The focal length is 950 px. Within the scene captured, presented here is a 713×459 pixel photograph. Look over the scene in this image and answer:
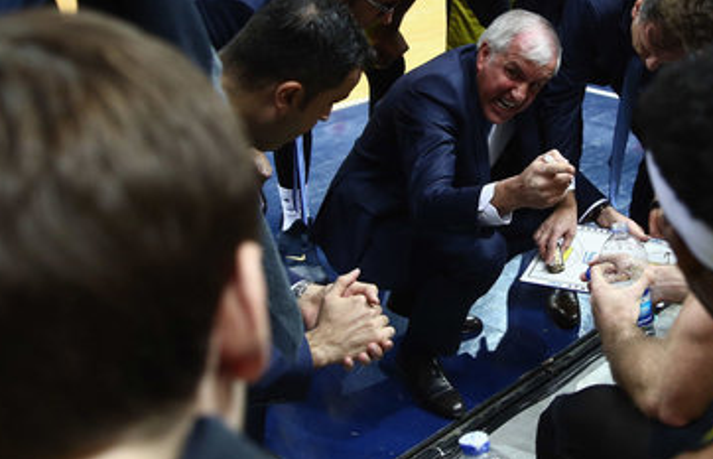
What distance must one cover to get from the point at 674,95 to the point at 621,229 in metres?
1.89

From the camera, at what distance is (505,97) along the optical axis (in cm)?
281

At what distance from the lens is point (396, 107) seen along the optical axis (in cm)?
287

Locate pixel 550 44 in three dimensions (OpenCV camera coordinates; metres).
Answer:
(0.58, -0.55, 2.76)

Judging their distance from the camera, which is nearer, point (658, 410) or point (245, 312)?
point (245, 312)

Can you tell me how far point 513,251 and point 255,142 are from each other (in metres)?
1.09

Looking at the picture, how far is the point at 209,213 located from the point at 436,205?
2095 mm

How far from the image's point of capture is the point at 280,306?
1.64 meters

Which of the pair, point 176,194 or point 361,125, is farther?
point 361,125

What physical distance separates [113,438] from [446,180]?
2.15 metres

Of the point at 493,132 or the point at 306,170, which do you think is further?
the point at 306,170

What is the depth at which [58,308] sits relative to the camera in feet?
1.95

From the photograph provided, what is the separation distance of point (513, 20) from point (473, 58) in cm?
19

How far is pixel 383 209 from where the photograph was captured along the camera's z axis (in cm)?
290

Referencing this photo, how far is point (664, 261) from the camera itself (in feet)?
8.88

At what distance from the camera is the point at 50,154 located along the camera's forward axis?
596mm

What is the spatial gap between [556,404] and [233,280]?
138cm

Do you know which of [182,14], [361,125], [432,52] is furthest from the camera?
[432,52]

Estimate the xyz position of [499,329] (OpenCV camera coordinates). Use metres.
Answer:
(0.49, 0.34, 3.21)

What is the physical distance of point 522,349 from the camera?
10.1ft

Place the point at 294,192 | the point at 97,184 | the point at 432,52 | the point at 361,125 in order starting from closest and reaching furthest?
the point at 97,184 → the point at 294,192 → the point at 361,125 → the point at 432,52

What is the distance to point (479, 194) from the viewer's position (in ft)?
8.83

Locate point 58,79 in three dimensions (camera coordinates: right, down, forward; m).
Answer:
(-0.19, -0.10, 0.63)
